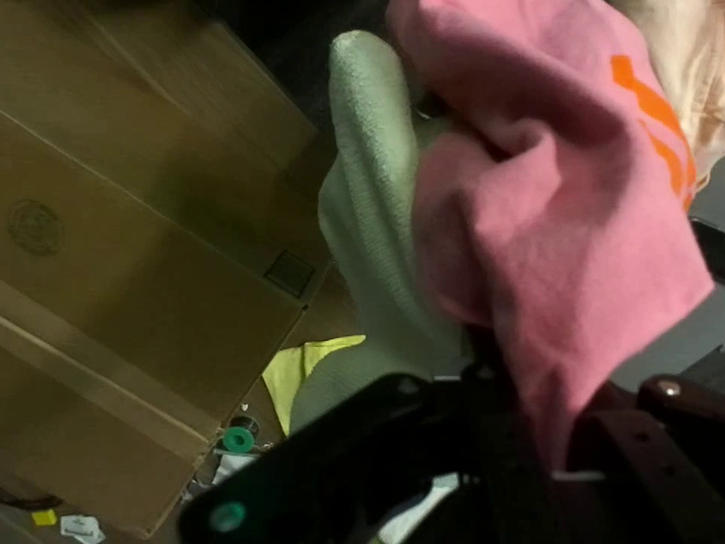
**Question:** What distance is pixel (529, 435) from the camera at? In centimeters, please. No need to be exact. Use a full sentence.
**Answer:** Along the camera's viewing axis, pixel (529, 435) is 10 cm out.

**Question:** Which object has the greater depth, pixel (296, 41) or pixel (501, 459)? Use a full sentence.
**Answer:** Between pixel (296, 41) and pixel (501, 459), the more distant from the lens is pixel (296, 41).

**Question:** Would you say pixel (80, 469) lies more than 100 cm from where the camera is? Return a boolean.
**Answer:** false

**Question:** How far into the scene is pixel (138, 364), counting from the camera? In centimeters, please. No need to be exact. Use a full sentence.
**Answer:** Relative to the camera, pixel (138, 364) sits at a depth of 53 cm.

